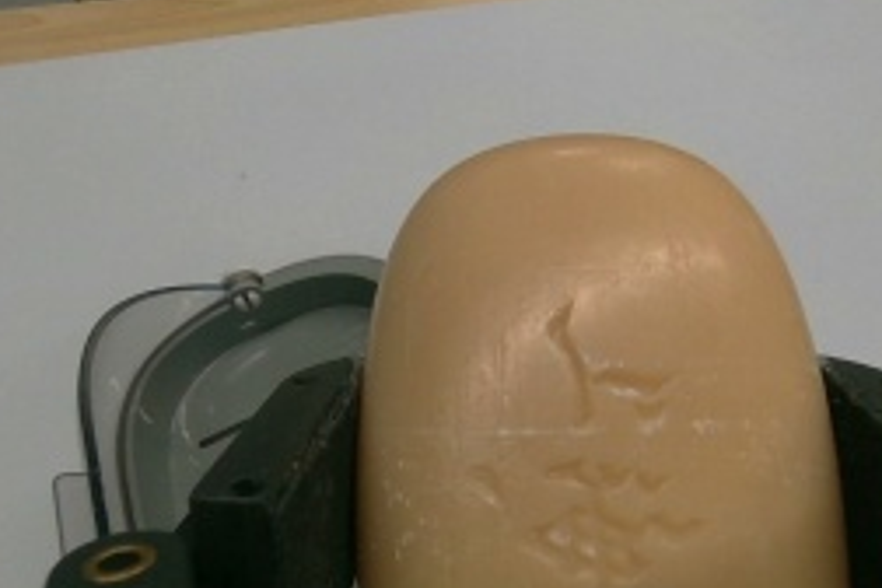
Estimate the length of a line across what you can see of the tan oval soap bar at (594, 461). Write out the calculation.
Physical size ≈ 5.3 cm
Endpoints: (362, 461), (834, 461)
Size in the image = 834 − 362 = 472 px
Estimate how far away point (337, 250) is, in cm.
26.4
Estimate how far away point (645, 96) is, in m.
0.328
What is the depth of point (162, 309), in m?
0.193
